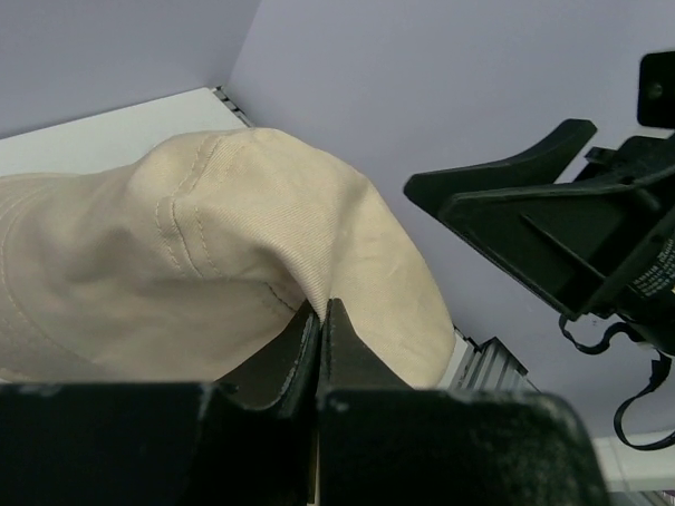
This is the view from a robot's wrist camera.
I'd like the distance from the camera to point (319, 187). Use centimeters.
14.4 centimeters.
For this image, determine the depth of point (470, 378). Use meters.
0.780 meters, roughly.
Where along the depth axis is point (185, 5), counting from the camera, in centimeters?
About 64.2 centimeters from the camera.
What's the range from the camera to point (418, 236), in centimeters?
I'd say 84.2 centimeters.
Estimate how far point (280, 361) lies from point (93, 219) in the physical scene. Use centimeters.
11.4 centimeters
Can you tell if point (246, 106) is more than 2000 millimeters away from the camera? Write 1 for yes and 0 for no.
0
